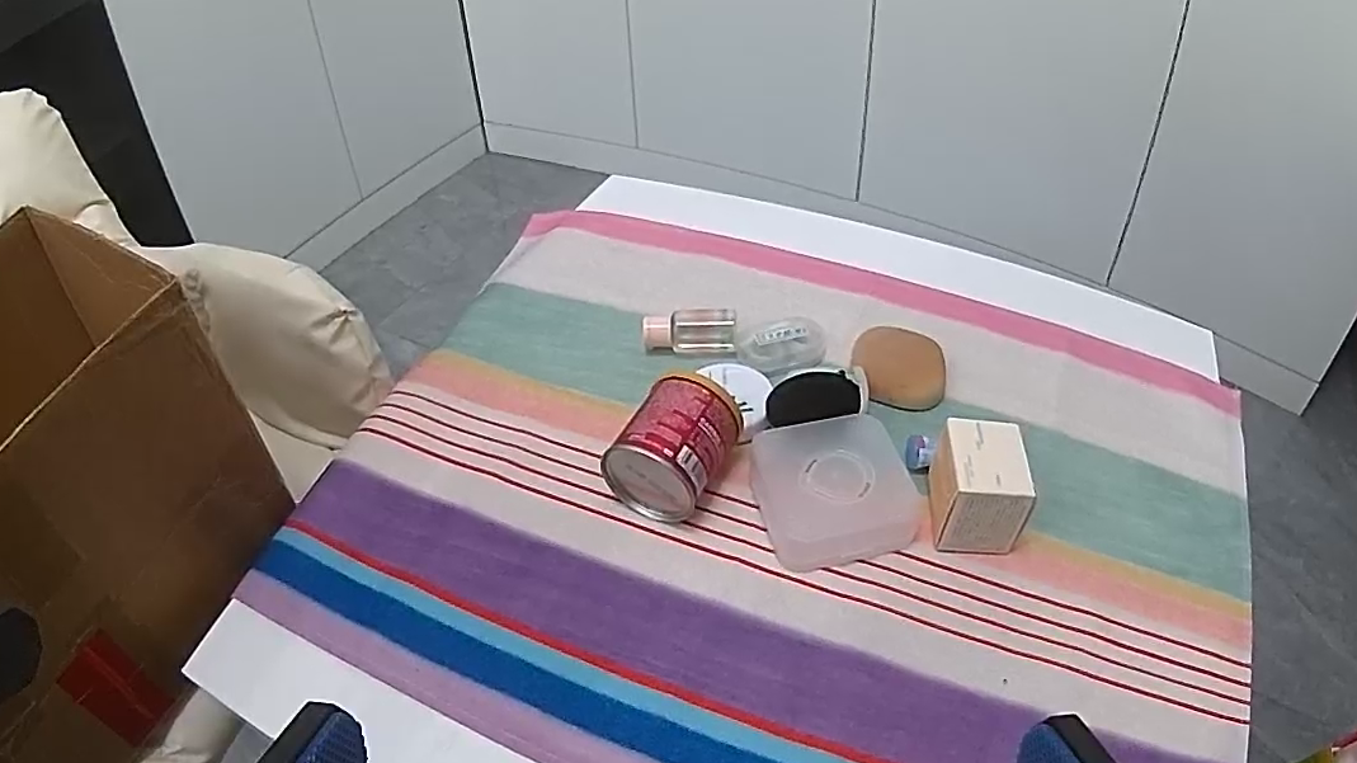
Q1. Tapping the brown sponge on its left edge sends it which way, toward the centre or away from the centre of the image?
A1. away from the centre

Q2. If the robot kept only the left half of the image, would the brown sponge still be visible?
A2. no

